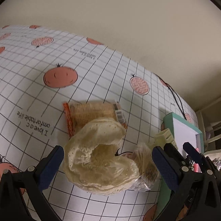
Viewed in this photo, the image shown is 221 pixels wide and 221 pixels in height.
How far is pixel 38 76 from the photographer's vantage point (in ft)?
0.54

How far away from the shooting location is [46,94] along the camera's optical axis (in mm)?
157

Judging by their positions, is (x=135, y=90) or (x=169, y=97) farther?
(x=169, y=97)

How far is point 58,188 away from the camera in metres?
0.10

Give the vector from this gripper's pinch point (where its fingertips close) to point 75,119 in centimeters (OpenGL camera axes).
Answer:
(-4.5, 3.1, -1.3)

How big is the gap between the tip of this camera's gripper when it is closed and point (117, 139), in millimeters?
15

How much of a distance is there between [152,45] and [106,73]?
24.4cm

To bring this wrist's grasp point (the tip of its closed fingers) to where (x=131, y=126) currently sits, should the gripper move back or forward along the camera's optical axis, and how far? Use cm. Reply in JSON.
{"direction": "forward", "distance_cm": 7.2}

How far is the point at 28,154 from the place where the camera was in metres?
0.10

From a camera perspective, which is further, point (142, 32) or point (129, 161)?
point (142, 32)

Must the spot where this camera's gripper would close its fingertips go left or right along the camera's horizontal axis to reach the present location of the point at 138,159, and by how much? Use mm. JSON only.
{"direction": "right", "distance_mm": 50}

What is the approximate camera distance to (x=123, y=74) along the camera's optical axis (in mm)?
261

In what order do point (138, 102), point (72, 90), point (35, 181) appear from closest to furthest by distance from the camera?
1. point (35, 181)
2. point (72, 90)
3. point (138, 102)

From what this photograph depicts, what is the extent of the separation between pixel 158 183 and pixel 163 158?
15.0 centimetres

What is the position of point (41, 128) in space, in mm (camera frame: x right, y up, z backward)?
(-104, -25, -131)

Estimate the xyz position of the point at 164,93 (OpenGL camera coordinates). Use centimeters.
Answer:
(18.0, 5.7, -31.3)

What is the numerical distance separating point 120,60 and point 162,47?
0.19m

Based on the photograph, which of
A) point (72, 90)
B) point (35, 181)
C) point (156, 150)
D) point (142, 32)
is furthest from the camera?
point (142, 32)

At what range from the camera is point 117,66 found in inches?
10.57

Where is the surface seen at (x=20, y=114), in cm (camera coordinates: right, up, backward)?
(-14.5, -0.4, -12.2)

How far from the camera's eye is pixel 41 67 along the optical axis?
0.17 meters

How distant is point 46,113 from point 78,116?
0.06 metres

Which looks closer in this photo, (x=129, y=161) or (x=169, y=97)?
(x=129, y=161)

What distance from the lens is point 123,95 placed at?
227 millimetres

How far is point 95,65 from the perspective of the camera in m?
0.24

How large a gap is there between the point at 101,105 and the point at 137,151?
9.6 cm

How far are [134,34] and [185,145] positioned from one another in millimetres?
381
